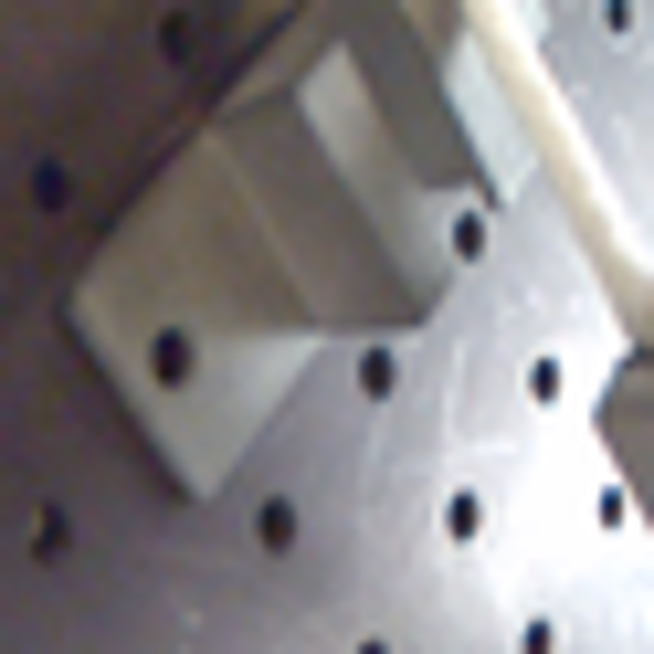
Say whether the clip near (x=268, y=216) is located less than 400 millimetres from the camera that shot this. yes
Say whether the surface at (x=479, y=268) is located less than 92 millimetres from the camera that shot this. no
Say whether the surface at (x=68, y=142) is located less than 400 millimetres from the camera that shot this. yes
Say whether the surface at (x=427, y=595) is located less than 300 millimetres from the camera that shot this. yes
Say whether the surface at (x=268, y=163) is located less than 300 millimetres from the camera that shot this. yes
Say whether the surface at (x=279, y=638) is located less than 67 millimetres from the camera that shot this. no
